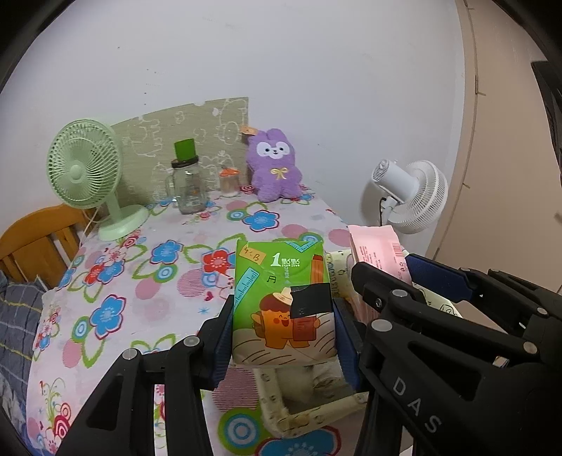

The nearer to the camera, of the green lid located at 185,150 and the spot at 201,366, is the spot at 201,366.
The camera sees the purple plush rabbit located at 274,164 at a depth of 53.2 cm.
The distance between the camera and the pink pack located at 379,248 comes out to 13.9 cm.
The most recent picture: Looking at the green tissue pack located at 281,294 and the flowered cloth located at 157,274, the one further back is the flowered cloth.
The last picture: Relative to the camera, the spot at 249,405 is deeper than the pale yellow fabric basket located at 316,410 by 7.6 cm.
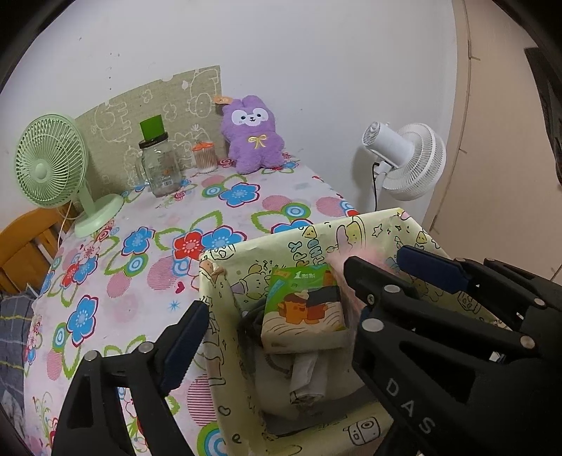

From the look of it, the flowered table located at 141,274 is 27.4 cm from the camera.
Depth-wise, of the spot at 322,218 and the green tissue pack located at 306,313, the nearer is the green tissue pack located at 306,313.
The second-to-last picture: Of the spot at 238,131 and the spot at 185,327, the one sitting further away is the spot at 238,131.
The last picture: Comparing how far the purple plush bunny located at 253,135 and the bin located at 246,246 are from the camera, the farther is the purple plush bunny.
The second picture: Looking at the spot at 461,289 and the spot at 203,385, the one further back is the spot at 203,385.
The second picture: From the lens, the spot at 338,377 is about 12.9 cm away.
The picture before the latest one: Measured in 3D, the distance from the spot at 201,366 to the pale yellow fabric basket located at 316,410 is 9.0 cm.
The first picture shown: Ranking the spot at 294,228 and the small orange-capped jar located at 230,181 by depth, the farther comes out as the small orange-capped jar located at 230,181.
